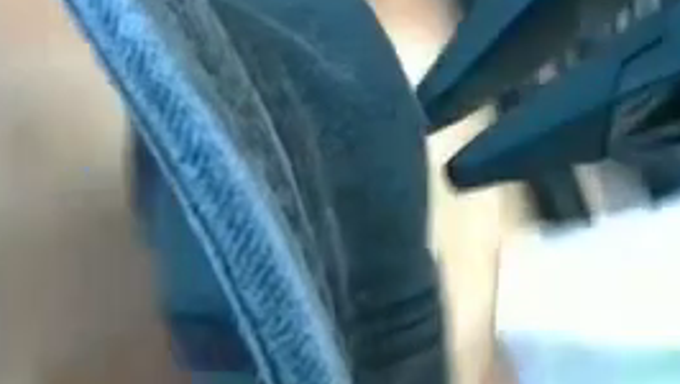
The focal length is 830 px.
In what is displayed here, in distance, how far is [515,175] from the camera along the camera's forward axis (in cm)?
18.6

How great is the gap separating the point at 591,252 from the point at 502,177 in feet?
0.950

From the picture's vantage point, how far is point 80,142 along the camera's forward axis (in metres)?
0.237

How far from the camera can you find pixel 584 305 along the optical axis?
0.441 metres

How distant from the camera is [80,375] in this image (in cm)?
20.9

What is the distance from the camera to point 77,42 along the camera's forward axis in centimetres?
24.9

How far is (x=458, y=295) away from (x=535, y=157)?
240mm

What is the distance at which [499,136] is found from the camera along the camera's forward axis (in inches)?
7.05

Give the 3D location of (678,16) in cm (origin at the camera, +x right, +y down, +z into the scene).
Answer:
(6.5, -3.4, 17.1)

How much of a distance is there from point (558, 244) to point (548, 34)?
0.284 metres

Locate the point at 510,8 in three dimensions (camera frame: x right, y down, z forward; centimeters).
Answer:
(3.6, -3.9, 18.8)

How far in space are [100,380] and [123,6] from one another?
15.6 cm

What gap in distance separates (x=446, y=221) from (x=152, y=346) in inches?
8.76

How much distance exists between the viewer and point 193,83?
0.082 m

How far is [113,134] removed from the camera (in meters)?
0.249

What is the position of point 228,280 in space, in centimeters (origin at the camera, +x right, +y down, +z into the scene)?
(-1.1, 0.9, 7.9)

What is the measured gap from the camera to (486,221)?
474mm
